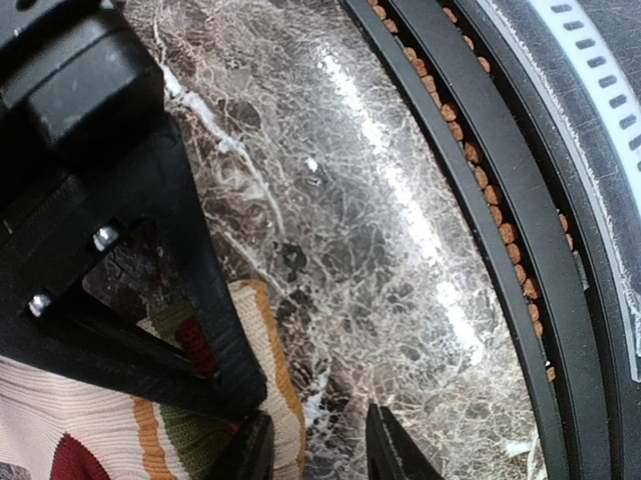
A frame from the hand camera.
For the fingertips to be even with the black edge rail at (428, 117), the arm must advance 6.3 cm.
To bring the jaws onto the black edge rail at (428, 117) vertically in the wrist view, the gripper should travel 8.1 cm up.
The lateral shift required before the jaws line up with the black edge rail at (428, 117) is 4.0 cm to the right.
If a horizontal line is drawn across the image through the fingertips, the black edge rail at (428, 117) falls above it.
